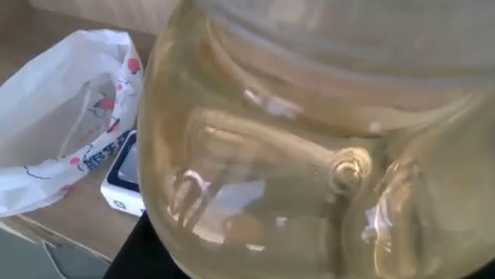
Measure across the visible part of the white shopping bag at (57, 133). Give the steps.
Real size ~ 19.9 cm
Opposite edges: (11, 78), (89, 170)
Size in the image = sqrt((89 - 11)**2 + (170 - 78)**2) = 121 px
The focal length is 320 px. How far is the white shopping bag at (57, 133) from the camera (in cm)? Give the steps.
Distance from the camera = focal length * real size / size in the image = 320 * 19.9 / 121 = 52.6 cm
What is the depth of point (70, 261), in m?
1.186
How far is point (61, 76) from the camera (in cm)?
55.2
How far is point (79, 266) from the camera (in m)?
1.171
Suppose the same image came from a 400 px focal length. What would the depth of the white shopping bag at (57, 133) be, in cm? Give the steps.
Distance from the camera = focal length * real size / size in the image = 400 * 19.9 / 121 = 65.8 cm
